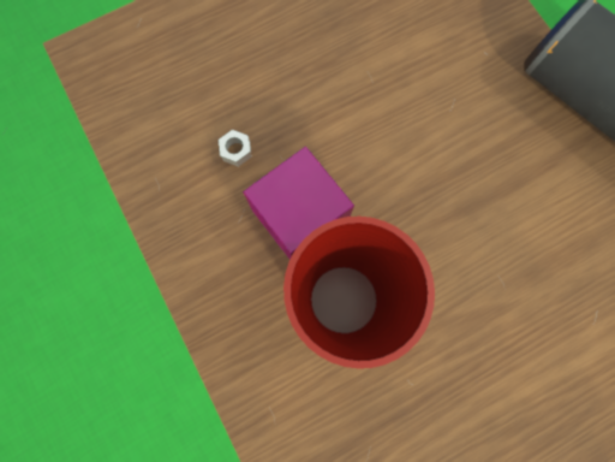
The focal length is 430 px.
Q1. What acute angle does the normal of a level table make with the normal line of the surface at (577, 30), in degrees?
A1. 25

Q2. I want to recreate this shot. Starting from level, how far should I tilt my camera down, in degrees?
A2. 78

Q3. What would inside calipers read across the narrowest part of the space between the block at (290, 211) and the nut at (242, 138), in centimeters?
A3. 3

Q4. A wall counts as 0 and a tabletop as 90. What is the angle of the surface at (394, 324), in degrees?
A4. 7

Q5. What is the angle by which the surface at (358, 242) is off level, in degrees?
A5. 83

